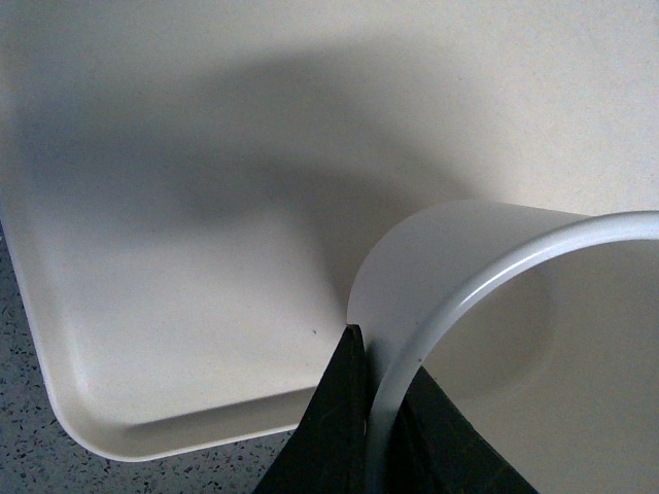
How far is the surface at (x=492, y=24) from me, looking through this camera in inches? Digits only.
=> 6.6
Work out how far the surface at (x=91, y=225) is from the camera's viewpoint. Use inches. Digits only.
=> 6.3
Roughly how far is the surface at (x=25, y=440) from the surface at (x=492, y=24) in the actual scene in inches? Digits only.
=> 9.9
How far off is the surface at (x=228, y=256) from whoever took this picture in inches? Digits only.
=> 6.4
